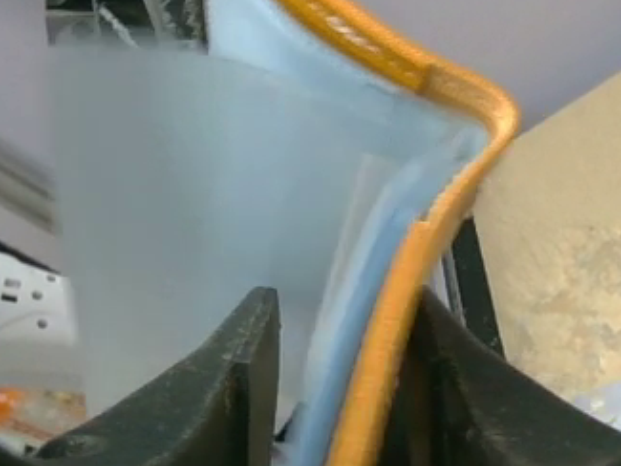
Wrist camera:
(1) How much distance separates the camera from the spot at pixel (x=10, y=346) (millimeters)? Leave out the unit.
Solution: 398
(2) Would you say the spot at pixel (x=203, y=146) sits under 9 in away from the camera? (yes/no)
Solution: yes
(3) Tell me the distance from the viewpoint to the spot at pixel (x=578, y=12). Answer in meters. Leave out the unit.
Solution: 0.612
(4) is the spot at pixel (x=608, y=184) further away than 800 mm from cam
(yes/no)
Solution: no
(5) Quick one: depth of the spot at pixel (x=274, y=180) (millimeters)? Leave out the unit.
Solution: 146
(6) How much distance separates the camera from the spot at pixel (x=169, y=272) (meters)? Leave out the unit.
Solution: 0.172
